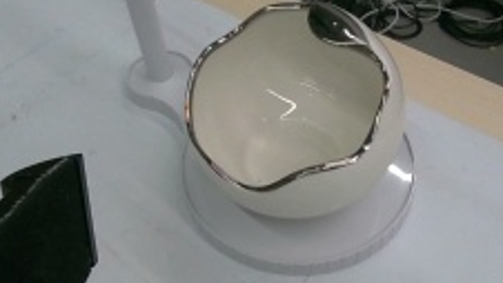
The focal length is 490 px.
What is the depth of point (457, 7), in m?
1.55
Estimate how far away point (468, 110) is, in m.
0.41
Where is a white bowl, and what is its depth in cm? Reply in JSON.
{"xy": [294, 103], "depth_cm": 34.7}
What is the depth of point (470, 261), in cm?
31.0
